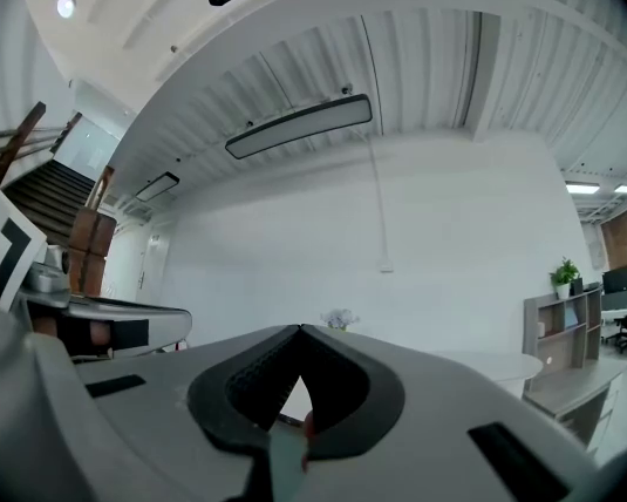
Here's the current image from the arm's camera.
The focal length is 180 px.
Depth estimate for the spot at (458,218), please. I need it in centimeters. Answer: 110.6 centimeters
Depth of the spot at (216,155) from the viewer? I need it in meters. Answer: 1.779 meters
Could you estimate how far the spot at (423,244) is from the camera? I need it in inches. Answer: 45.8 inches
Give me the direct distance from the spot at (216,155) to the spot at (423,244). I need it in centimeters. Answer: 233.5 centimeters
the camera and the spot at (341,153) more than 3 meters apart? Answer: Nope
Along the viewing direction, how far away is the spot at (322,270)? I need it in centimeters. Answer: 138.0 centimeters
